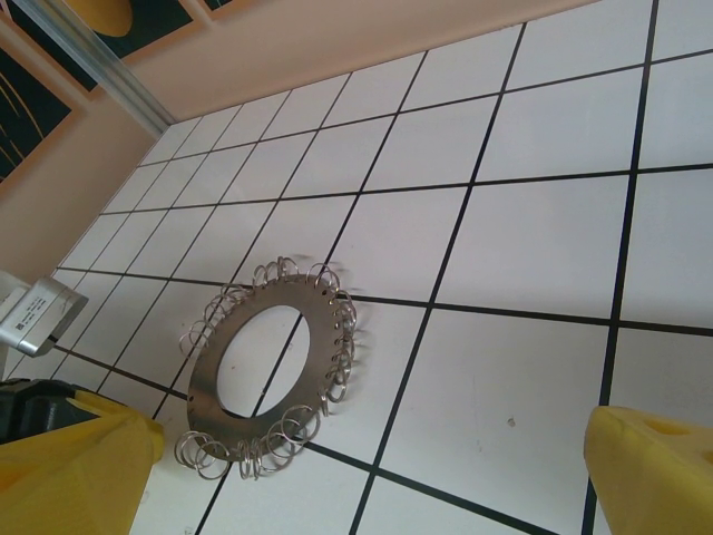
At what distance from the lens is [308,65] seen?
23.21 inches

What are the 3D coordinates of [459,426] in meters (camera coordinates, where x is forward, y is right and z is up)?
(0.221, 0.052, -0.078)

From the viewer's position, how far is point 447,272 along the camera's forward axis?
280 millimetres

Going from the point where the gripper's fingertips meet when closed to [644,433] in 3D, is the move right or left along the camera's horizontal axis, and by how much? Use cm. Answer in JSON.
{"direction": "right", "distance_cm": 4.8}

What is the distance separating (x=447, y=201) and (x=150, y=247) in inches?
14.51

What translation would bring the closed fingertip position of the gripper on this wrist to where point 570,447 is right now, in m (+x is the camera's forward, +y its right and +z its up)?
(0.098, 0.092, -0.042)

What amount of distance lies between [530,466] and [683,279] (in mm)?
115

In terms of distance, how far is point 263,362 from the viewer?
316mm

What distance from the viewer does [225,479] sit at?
27.3 cm

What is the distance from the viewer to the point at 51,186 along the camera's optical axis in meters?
0.688

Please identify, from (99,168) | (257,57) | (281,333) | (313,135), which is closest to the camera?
(281,333)

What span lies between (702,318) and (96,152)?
838 millimetres

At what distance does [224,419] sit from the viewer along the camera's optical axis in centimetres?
30.0

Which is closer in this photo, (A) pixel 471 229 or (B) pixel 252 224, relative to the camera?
(A) pixel 471 229

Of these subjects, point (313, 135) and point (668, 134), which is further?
point (313, 135)

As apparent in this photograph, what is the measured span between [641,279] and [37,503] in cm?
24.5

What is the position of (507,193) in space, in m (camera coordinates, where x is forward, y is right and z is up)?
(0.293, 0.101, 0.053)

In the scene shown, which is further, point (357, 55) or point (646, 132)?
point (357, 55)

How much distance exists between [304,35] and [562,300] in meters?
0.480

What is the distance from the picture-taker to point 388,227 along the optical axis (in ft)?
1.091

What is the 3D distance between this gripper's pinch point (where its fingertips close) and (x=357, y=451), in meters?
0.161

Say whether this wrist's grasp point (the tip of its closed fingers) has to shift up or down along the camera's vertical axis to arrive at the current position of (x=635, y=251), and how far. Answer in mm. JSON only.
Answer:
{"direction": "up", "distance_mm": 45}

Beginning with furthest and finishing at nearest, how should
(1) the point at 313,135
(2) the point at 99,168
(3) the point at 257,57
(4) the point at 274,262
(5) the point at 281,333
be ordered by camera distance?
(2) the point at 99,168
(3) the point at 257,57
(1) the point at 313,135
(4) the point at 274,262
(5) the point at 281,333

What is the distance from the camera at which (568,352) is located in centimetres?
21.5

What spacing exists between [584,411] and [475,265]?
4.14 inches

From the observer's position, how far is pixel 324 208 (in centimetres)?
38.7

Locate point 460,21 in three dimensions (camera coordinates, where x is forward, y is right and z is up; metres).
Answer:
(0.453, 0.108, 0.260)
